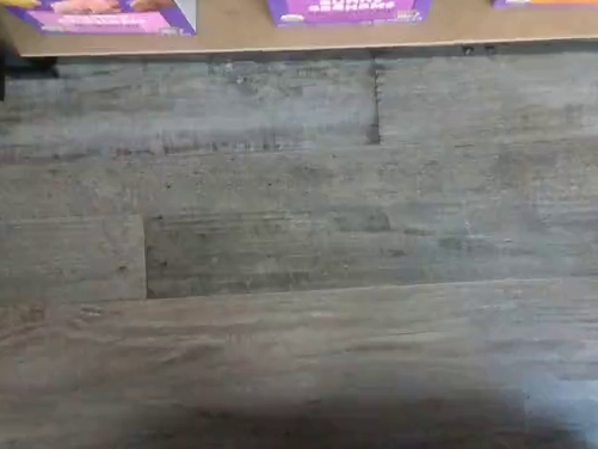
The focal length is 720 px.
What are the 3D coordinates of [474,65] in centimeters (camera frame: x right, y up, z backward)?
(17.7, 16.1, -72.0)

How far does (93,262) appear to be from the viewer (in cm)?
73.2

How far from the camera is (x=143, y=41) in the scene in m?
0.662

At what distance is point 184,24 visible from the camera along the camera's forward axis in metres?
0.625

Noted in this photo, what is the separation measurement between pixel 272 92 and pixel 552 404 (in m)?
0.415

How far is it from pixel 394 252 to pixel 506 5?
9.99 inches

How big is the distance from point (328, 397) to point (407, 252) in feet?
0.534

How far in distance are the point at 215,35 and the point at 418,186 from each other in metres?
0.245

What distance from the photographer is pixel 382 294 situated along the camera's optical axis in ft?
2.342

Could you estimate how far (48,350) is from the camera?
73.2 cm

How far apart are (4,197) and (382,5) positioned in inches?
16.56

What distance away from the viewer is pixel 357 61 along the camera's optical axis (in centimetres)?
72.5

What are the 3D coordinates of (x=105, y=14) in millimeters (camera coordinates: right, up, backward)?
(-155, 169, -588)

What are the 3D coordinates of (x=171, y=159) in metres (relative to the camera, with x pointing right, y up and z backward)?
(-0.129, 0.066, -0.731)

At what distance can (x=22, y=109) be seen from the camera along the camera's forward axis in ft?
2.432

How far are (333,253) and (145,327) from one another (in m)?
0.202

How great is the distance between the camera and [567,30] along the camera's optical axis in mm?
651

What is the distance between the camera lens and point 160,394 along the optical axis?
2.376ft
